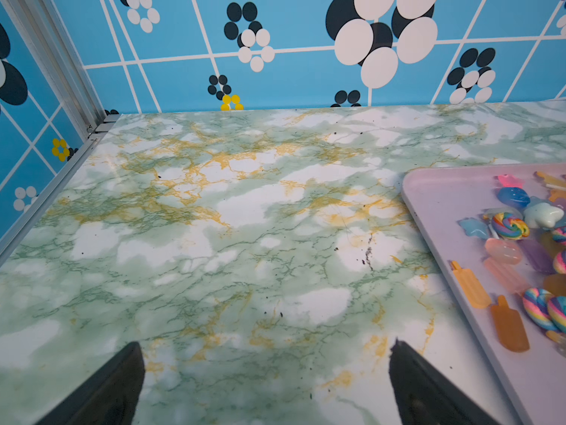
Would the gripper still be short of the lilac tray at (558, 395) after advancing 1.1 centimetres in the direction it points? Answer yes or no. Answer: Yes.
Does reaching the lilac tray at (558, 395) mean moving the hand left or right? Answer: Right.
